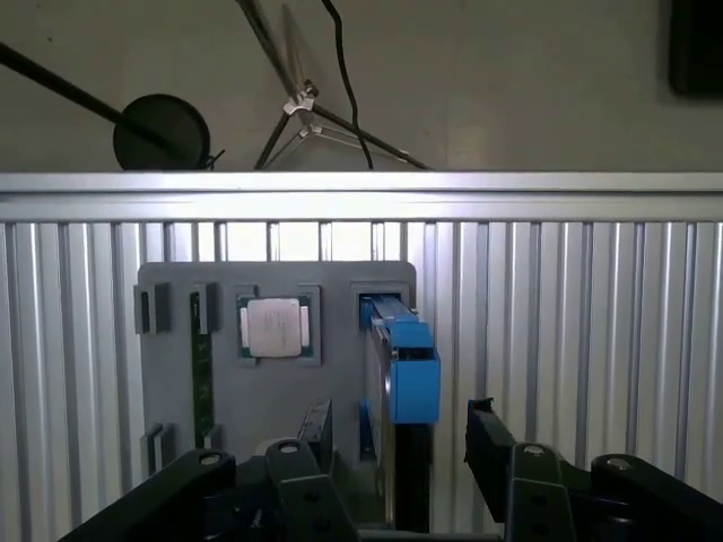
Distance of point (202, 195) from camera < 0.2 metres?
no
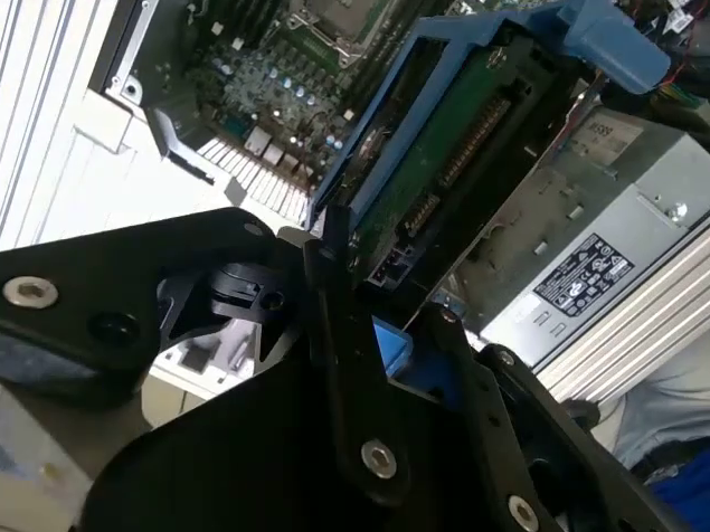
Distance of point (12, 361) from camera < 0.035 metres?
no
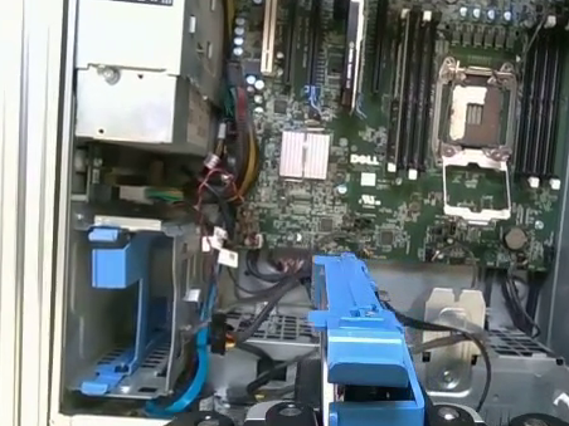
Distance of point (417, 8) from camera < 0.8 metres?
yes
